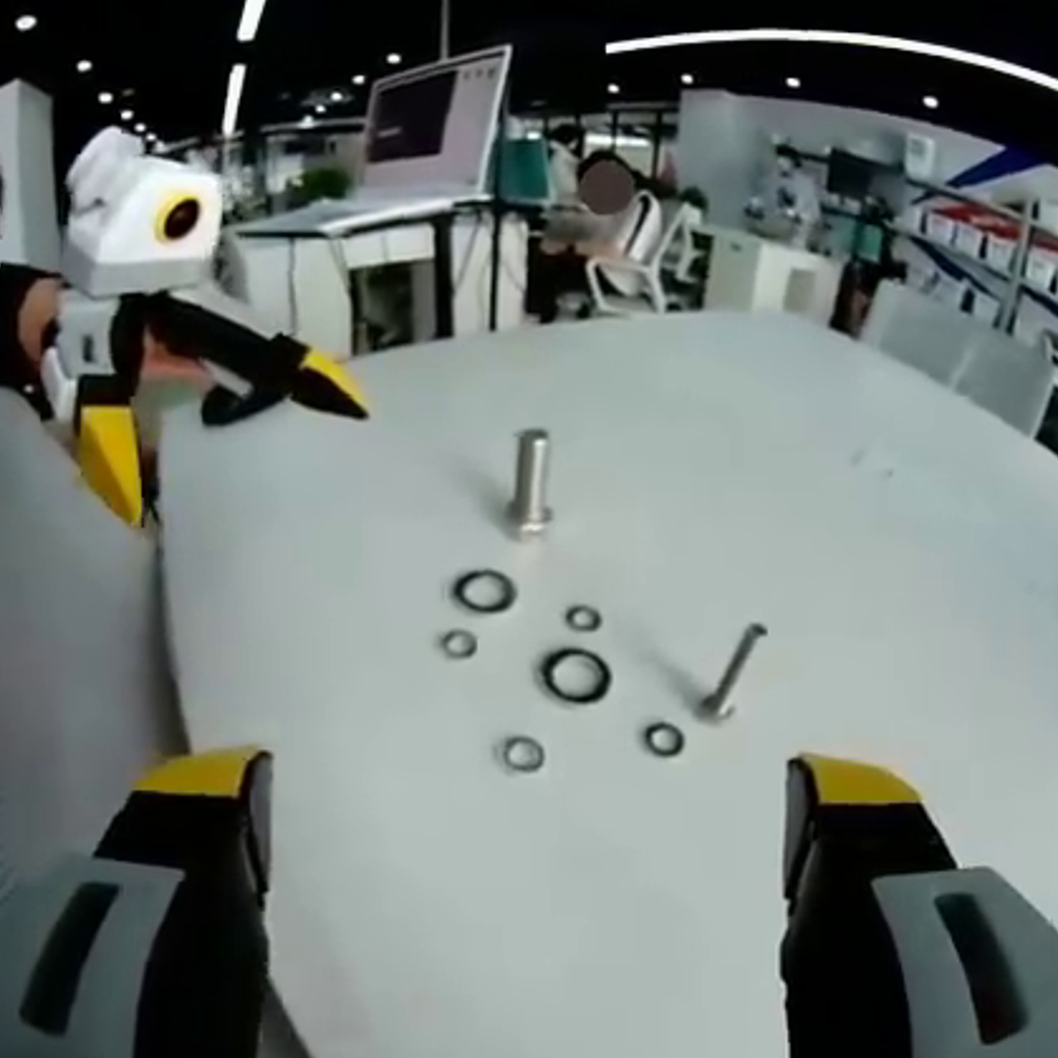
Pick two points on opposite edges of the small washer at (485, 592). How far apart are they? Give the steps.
Actual span ~ 3.4 cm
Opposite edges: (453, 592), (516, 592)
Span in pixels = 516 - 453 = 63 px
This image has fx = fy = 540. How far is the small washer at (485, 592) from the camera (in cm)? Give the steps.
Depth = focal length * actual span / span in pixels = 540 * 3.4 / 63 = 29.1 cm
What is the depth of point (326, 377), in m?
0.239
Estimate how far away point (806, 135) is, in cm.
259.2
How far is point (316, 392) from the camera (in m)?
0.241
